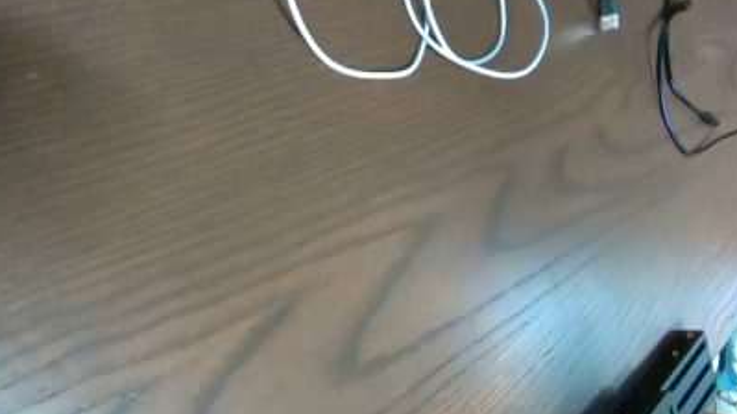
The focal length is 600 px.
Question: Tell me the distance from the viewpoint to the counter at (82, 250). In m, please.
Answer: Estimated at 0.221 meters.

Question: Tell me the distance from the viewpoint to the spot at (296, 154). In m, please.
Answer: Estimated at 0.298 meters.

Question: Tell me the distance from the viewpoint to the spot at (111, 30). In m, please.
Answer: Estimated at 0.241 meters.

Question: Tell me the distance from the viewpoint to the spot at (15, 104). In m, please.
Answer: Estimated at 0.212 meters.

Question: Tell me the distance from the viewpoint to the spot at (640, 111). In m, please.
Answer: Estimated at 0.567 meters.

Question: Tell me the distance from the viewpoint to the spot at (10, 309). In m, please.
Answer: Estimated at 0.201 meters.

